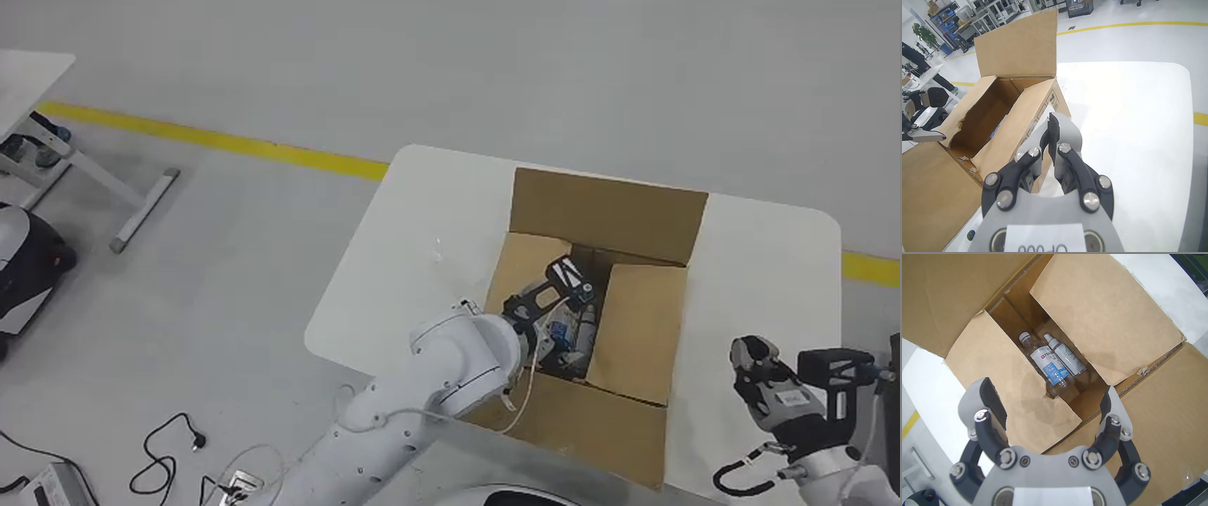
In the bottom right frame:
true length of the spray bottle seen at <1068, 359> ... 14 centimeters.
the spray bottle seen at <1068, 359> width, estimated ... 4 centimeters.
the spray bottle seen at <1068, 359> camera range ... 28 centimeters.
